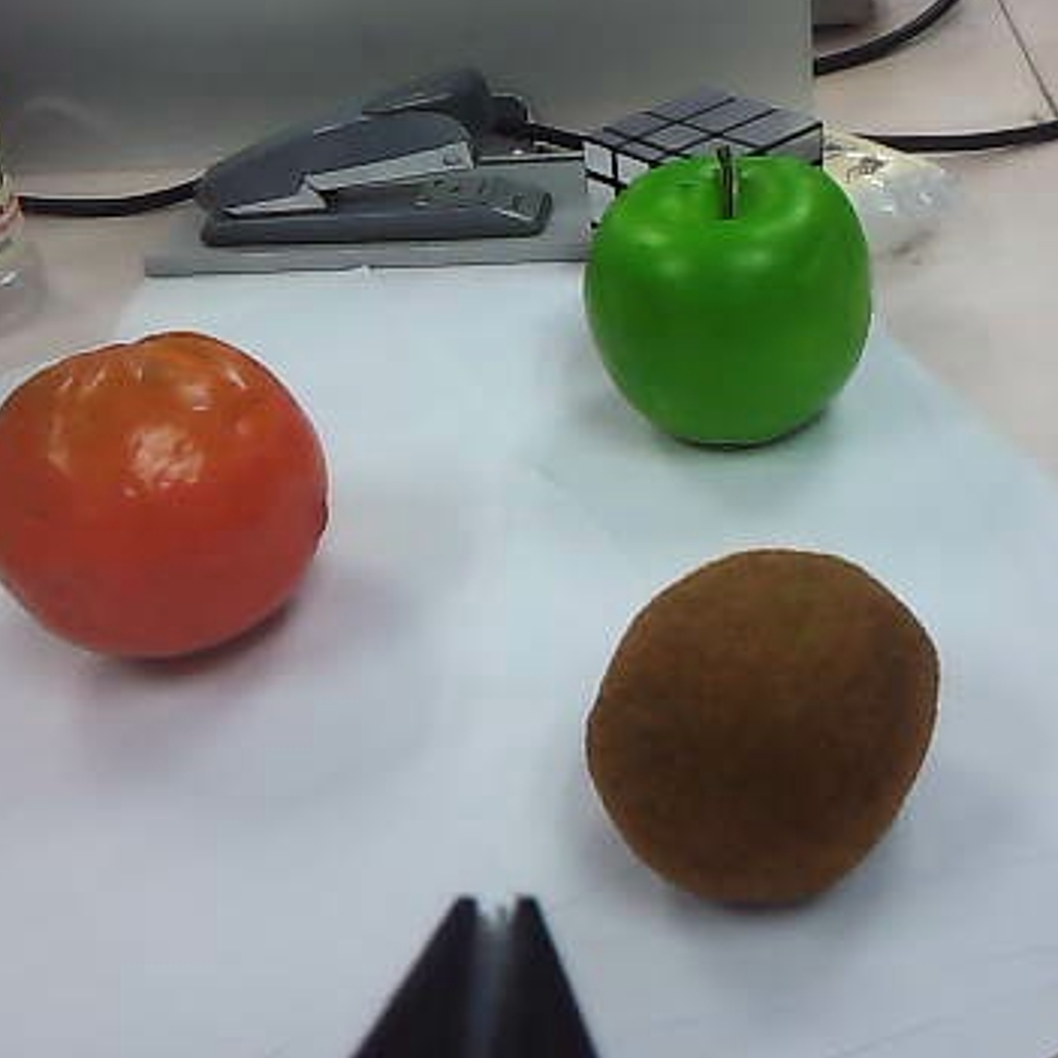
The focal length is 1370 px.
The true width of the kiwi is 57 mm.
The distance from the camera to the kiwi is 232 mm.
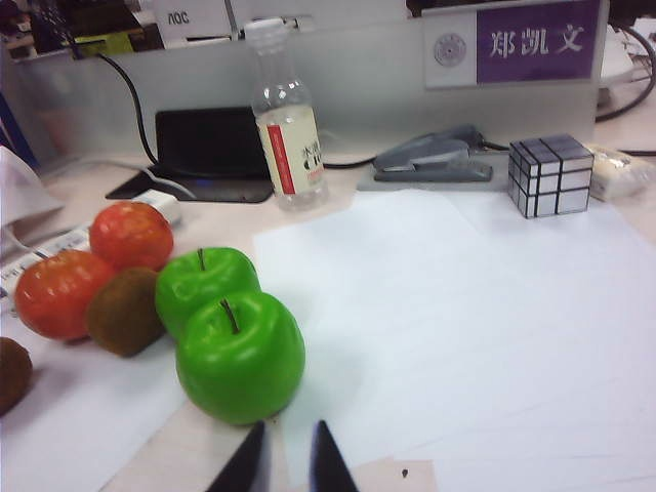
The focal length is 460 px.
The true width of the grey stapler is 53 mm.
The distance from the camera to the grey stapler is 522 mm.
